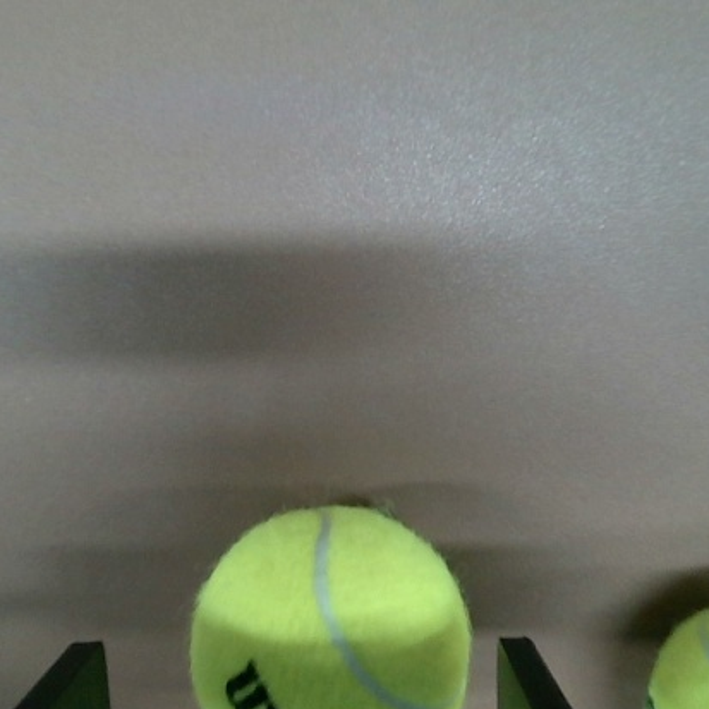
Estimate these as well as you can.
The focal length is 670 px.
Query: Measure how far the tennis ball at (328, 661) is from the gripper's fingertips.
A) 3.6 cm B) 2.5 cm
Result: A
